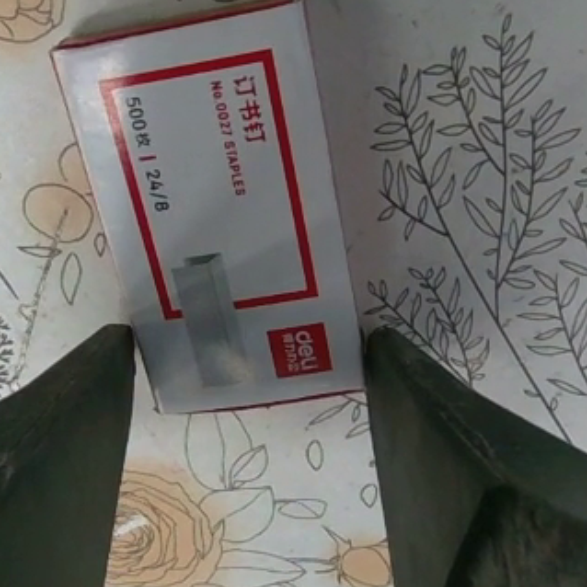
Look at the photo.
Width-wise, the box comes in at 38 mm.
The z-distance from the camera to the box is 120 mm.
